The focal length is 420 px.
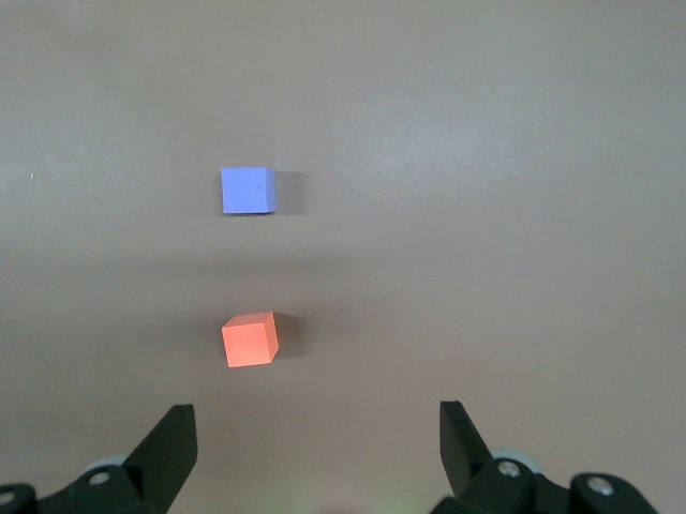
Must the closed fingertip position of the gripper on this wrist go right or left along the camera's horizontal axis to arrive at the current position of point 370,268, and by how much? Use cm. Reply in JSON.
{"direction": "right", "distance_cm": 4.8}

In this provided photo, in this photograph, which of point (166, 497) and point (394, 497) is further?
point (394, 497)

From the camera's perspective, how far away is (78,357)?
660mm

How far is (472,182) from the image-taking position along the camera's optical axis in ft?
1.960

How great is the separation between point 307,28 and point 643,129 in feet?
1.615

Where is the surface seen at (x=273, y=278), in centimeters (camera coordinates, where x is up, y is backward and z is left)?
(-3.1, -63.0, 10.9)

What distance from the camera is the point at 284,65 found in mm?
582

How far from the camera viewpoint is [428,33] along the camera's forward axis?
22.38 inches

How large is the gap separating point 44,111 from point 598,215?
82.3 cm

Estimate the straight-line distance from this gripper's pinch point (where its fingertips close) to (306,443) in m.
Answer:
0.563

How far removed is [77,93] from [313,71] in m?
0.345

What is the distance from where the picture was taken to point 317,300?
632 millimetres

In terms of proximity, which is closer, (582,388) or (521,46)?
(521,46)

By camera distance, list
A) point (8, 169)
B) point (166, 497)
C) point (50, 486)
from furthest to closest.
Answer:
point (50, 486) > point (8, 169) > point (166, 497)

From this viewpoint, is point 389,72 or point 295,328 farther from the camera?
point 295,328

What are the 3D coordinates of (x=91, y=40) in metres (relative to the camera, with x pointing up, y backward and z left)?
(0.312, -0.585, 0.362)

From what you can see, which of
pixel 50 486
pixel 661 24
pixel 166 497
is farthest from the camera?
pixel 50 486

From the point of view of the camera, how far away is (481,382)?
643 millimetres

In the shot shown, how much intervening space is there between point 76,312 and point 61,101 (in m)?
0.318

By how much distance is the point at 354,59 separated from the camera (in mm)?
577

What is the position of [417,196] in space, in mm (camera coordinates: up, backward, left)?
(90, -603, -104)

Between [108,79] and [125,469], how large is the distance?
2.096ft

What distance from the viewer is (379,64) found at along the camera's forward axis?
577mm

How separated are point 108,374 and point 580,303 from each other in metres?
0.745

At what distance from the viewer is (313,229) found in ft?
2.021

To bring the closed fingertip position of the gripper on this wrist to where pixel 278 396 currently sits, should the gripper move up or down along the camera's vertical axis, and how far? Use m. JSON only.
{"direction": "down", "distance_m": 0.160}

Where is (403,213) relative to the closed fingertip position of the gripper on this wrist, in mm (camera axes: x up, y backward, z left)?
(126, -444, -96)
